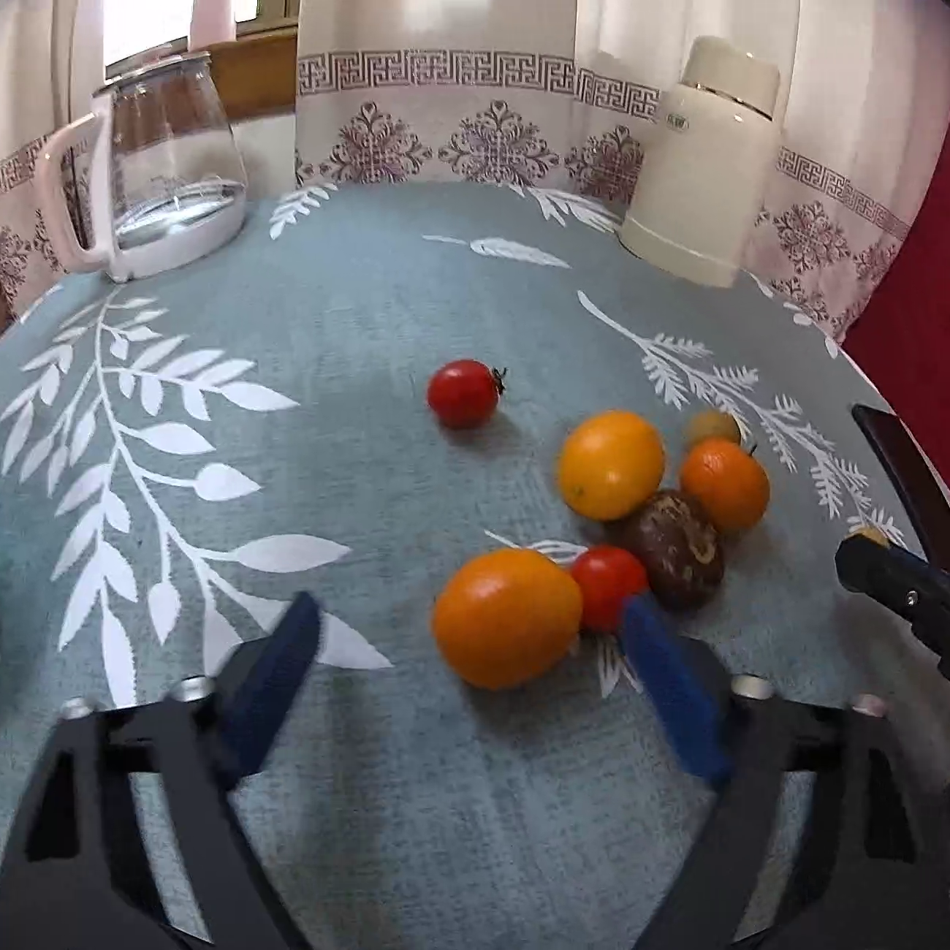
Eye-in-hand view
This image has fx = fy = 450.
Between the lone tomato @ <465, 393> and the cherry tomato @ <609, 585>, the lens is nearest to the cherry tomato.
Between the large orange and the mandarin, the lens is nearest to the large orange.
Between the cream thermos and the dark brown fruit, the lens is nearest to the dark brown fruit.
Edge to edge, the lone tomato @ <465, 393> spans 3.0 cm.
